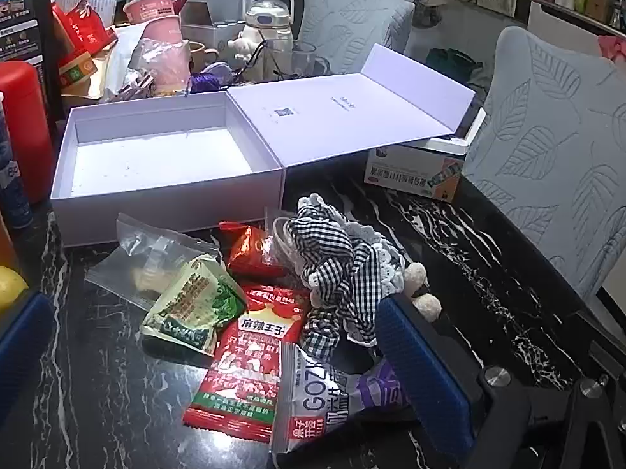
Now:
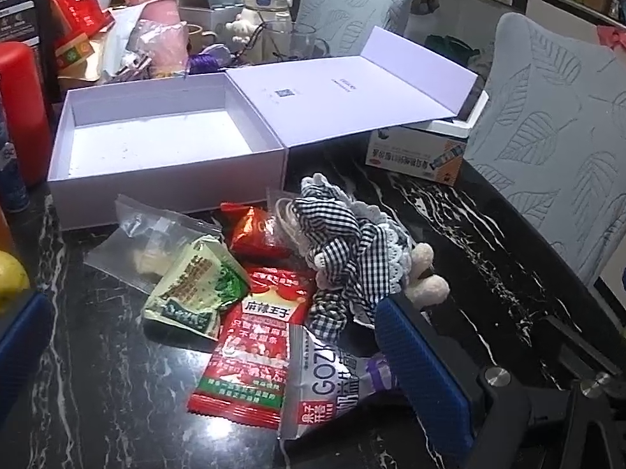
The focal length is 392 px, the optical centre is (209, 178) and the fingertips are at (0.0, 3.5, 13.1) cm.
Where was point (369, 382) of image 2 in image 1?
[358, 398]
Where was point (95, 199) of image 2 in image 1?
[96, 218]
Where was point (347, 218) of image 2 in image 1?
[341, 239]
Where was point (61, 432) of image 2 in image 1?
[61, 443]
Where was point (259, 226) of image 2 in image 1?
[256, 245]
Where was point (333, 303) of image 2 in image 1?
[326, 321]
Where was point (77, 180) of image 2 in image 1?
[79, 198]
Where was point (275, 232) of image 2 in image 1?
[271, 251]
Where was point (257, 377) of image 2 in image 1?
[251, 392]
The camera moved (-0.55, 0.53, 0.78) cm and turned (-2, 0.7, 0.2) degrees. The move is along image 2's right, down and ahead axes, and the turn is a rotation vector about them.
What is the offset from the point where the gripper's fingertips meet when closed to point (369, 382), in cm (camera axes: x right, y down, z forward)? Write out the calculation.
In image 1: (358, 398)
Lens distortion: significant, but it mostly cancels in the depth
With the camera's turn undone = (358, 398) rotated by (2, -0.7, -0.2) degrees = (351, 379)
Parallax in x = 351 - 369 = -18 px
Pixels from centre = 351 - 209 = 142 px
Depth = (focal length * move right - pixels from centre * move ahead) / parallax = (392 * (-0.55) - 142 * 0.78) / (-18) = (-215.6 - 110.76) / (-18) = -326.36 / (-18) = 18.1 cm
Right of the camera ≈ 8.8 cm
Down from the camera ≈ 11.1 cm
From the fingertips = (right, down, depth) - fingertips = (8.8, 11.1, 18.1) - (0.0, 3.5, 13.1) = (8.8, 7.6, 5.0) cm
Would closing now pinch that exact spot? no
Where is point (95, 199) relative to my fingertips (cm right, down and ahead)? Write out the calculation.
In image 1: (96, 218)
Lens distortion: small
With the camera's turn undone = (96, 218) rotated by (2, -0.7, -0.2) degrees = (91, 205)
Parallax in y = 205 - 199 = 6 px, too small to triangulate
Depth ≈ 34.5 cm
Right of the camera ≈ -10.3 cm
Down from the camera ≈ 1.9 cm
From the fingertips = (right, down, depth) - fingertips = (-10.3, 1.9, 34.5) - (0.0, 3.5, 13.1) = (-10.3, -1.6, 21.4) cm
Would closing now pinch that exact spot? no
